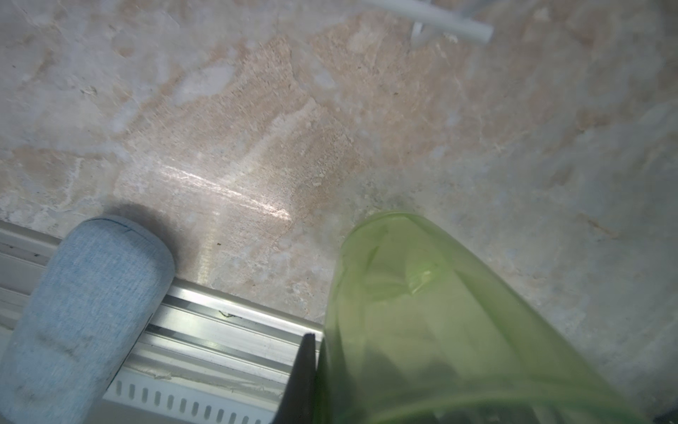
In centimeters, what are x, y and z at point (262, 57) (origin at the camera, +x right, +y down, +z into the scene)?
(-3.0, -7.5, 12.3)

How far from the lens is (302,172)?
14.1cm

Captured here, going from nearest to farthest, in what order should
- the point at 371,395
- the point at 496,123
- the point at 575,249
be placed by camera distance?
the point at 371,395
the point at 496,123
the point at 575,249

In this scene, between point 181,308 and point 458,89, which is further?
point 181,308

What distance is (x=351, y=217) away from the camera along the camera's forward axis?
5.86 inches

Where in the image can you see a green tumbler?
[422, 312]

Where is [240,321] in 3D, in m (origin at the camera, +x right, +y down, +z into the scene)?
(-0.060, 0.077, 0.179)

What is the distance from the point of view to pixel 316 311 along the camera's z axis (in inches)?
6.77

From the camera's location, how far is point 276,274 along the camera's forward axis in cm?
16.3

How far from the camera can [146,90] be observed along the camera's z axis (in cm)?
13.0

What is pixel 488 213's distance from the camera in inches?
5.71

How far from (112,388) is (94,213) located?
0.486ft

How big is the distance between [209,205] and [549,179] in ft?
0.667

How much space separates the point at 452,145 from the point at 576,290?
0.132 m

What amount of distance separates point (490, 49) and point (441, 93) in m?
0.028

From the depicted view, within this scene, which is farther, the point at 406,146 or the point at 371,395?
the point at 406,146

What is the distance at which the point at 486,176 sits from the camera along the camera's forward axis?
0.453 ft

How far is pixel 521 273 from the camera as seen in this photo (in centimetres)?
15.7
